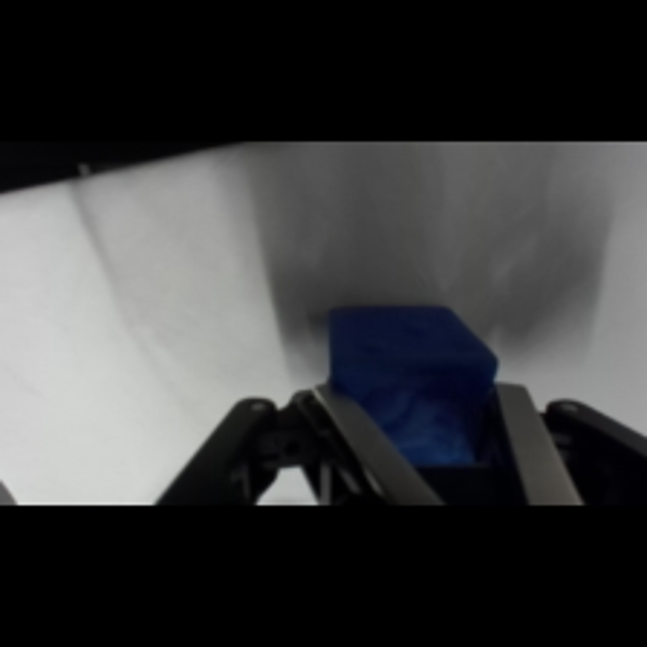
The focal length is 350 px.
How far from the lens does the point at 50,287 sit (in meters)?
0.174

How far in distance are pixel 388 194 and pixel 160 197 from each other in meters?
0.099

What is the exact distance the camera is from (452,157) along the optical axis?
136 millimetres

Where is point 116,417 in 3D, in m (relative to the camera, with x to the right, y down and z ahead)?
(-0.119, 0.051, 0.200)

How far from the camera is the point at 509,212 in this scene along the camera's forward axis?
141 mm

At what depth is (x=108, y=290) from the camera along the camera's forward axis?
0.563 ft

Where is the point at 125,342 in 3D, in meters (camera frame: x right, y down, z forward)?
(-0.103, 0.007, 0.182)

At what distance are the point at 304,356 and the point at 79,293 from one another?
4.59 inches

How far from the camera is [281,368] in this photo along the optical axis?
178 millimetres

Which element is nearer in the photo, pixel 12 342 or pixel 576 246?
pixel 576 246

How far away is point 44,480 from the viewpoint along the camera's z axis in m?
0.225

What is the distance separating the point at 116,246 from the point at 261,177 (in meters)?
0.077

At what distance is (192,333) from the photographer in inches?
6.91

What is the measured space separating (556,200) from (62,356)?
0.248 meters

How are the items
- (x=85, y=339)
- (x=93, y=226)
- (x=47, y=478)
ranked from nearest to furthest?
(x=93, y=226) → (x=85, y=339) → (x=47, y=478)

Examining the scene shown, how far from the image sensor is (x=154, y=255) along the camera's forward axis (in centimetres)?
16.3

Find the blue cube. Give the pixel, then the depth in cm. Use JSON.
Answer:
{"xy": [408, 379], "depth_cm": 11.1}

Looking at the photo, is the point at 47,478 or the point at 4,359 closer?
the point at 4,359
